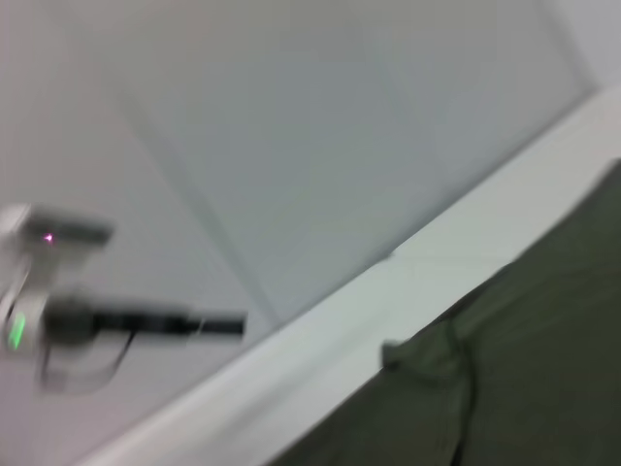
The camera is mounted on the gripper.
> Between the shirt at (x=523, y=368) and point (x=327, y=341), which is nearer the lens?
The shirt at (x=523, y=368).
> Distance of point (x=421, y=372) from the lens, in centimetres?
About 51.8 cm.
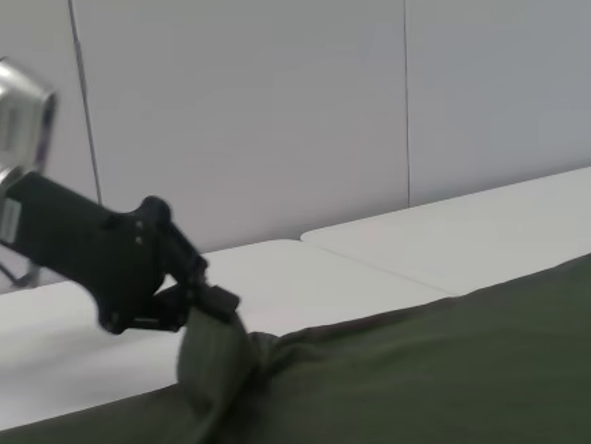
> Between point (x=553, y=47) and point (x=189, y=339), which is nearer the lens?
Point (x=189, y=339).
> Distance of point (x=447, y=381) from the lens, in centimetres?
About 49.9 cm.
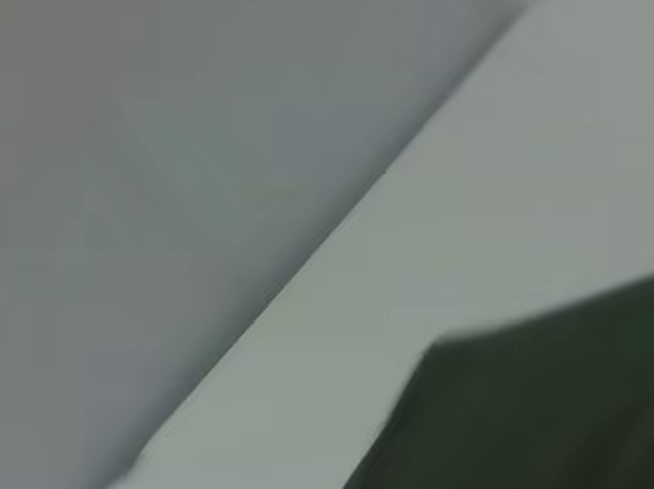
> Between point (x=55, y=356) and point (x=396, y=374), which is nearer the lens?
Point (x=396, y=374).
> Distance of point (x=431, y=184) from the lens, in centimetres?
About 99.8 cm.
